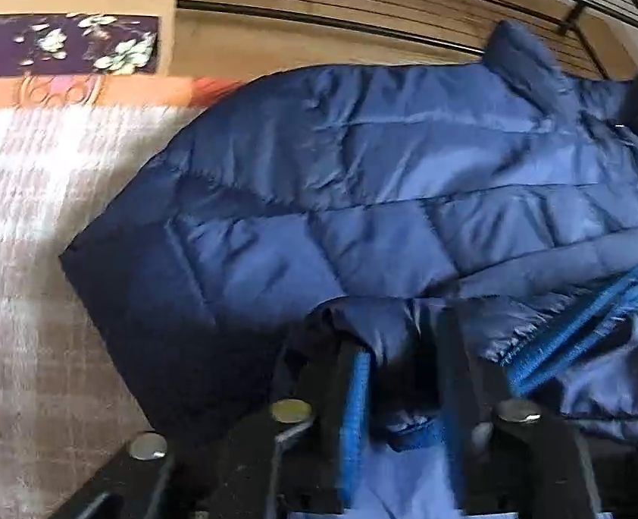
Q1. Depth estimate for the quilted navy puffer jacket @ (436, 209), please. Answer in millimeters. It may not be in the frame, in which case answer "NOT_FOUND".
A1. 211 mm.

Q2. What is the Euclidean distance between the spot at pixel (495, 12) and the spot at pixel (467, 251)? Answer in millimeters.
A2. 1027 mm.

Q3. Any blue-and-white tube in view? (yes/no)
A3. No.

